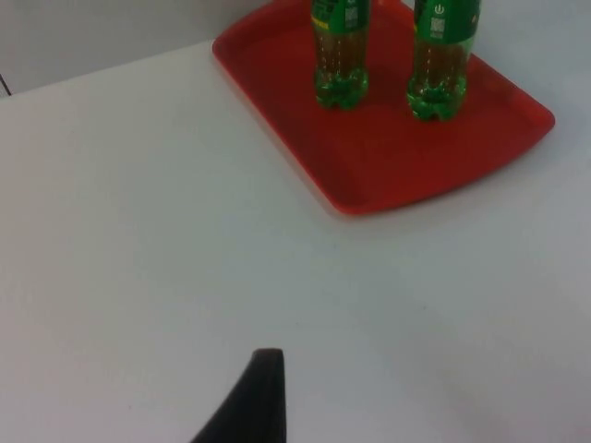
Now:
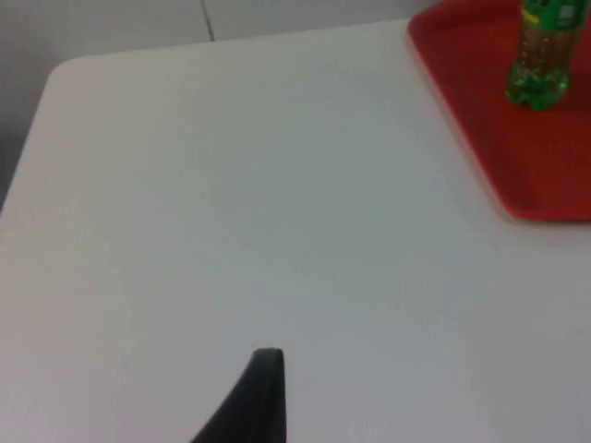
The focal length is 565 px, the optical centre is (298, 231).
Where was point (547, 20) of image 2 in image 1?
[335, 25]
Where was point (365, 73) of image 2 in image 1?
[179, 100]
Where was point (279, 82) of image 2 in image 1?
[91, 124]
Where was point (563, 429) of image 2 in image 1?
[430, 405]
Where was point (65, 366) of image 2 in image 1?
out of view
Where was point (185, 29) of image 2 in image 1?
out of view
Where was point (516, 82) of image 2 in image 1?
[323, 86]
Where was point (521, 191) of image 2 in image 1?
[348, 188]
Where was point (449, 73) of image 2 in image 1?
[261, 87]
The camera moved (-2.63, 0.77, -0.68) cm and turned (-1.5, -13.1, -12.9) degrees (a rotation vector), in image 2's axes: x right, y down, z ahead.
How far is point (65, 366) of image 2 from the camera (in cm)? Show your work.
In image 1: out of view, so can't triangulate
Depth by eye ≈ 45.4 cm
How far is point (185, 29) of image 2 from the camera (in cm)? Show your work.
In image 1: out of view, so can't triangulate
Depth by eye ≈ 72.7 cm
